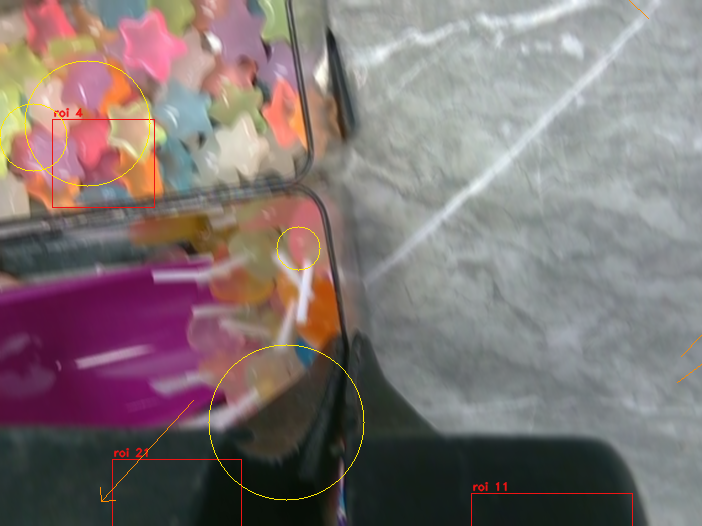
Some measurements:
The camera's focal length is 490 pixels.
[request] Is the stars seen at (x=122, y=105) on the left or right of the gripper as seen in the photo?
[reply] Hmm, left.
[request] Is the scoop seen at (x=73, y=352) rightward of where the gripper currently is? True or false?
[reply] False.
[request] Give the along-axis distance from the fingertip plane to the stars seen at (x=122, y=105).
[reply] About 7.7cm, forward only.
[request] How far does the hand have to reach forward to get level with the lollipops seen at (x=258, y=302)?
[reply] Roughly 2.3cm ahead of the tips.
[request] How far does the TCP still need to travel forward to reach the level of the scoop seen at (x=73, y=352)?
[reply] Looks like 1.1cm.
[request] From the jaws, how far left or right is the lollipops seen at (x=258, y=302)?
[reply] My estimate is 3.3cm to the left.
